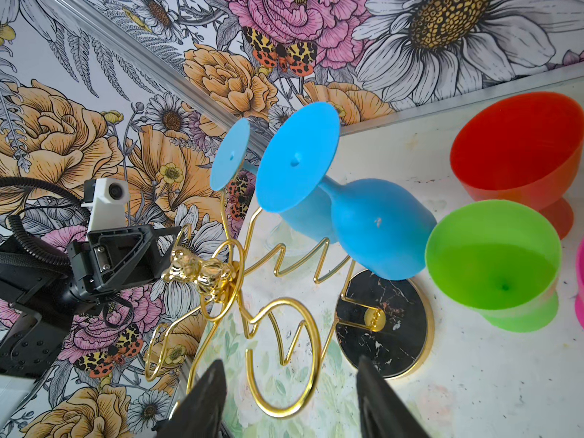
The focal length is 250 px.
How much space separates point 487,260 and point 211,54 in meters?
0.657

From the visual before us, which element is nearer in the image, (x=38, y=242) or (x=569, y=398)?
(x=569, y=398)

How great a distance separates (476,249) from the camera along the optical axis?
245 millimetres

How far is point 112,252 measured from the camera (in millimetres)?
286

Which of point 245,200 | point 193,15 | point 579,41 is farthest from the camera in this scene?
point 245,200

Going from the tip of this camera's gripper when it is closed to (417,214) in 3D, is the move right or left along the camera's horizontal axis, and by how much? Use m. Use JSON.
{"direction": "right", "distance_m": 0.112}

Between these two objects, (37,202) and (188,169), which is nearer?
(37,202)

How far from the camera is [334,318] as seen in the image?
0.426 metres

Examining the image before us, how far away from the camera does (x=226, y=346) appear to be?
65.4 cm

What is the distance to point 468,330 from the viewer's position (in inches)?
12.07

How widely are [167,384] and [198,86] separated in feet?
2.853

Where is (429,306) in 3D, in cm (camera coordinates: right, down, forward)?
(19.5, 11.6, 34.3)

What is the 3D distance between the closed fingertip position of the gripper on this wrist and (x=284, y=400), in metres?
0.460

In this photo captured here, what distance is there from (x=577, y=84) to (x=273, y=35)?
1.519ft

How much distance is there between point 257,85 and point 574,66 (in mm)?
566

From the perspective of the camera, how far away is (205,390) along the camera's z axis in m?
0.073

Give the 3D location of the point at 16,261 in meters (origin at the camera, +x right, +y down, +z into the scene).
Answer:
(-0.324, 0.046, 0.283)

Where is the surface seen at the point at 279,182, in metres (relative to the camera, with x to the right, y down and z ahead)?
(-0.009, -0.022, 0.166)

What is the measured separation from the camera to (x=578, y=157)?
0.178 meters

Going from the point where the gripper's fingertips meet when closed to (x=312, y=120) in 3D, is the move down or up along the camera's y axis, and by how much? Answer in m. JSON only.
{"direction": "up", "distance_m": 0.114}

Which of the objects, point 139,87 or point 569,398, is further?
point 139,87

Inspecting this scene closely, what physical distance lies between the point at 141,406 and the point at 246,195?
2.302ft

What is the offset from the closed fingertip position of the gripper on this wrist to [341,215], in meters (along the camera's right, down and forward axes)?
(0.043, -0.057, 0.112)

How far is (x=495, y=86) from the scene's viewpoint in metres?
0.412

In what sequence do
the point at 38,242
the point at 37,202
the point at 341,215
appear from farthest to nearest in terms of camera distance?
the point at 37,202 → the point at 38,242 → the point at 341,215

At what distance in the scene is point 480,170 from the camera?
24.4cm

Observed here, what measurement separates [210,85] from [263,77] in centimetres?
20.2
